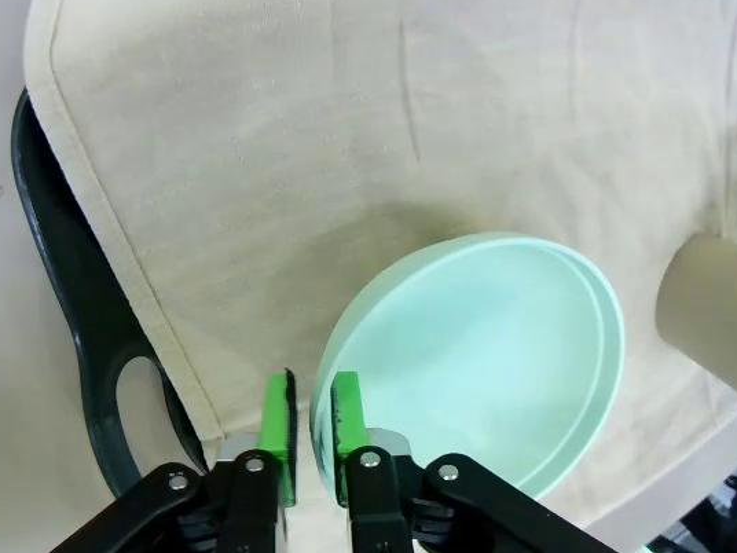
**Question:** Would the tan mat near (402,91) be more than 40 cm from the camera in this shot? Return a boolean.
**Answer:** False

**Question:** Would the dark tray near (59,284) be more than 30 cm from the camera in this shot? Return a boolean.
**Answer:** False

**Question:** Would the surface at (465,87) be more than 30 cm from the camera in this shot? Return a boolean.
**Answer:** False

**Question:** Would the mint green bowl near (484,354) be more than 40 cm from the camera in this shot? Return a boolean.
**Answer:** False

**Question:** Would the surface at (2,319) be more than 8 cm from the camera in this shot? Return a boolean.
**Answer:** True

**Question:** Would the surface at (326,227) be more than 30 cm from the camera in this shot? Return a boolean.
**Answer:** False

